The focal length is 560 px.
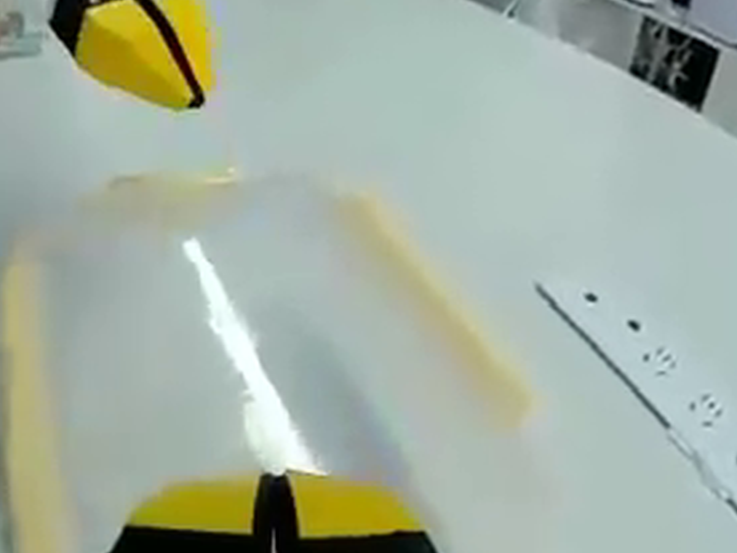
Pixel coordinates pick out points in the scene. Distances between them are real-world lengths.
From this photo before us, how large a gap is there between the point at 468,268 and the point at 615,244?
0.141 metres

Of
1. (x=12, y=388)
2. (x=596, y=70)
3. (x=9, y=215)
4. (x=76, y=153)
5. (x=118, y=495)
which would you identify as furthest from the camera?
(x=596, y=70)

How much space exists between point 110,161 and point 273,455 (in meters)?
0.273

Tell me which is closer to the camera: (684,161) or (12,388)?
(12,388)

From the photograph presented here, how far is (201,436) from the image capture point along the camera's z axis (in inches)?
8.87

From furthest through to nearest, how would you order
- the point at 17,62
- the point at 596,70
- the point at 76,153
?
the point at 596,70 → the point at 17,62 → the point at 76,153

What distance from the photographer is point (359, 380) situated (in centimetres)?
26.7

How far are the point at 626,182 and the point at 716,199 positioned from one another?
5.12 inches

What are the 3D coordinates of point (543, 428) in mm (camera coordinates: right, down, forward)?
(87, 74, 261)

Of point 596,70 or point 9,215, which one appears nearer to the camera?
point 9,215

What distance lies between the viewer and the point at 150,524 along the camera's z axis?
83 mm

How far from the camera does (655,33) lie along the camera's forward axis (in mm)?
3164

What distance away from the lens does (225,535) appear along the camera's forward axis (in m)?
0.083

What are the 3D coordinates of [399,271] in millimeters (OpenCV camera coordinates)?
(19, -3, 339)

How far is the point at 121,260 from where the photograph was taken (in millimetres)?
300

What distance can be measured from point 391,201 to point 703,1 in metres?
2.260

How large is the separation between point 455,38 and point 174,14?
2.438 feet

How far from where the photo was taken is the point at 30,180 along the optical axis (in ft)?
1.145

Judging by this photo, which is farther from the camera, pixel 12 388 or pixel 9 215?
pixel 9 215

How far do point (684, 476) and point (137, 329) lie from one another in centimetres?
29.1

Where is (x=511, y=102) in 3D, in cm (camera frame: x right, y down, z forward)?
(17.0, -19.5, 61.8)

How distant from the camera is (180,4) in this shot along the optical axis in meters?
0.181

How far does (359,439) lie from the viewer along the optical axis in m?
0.240
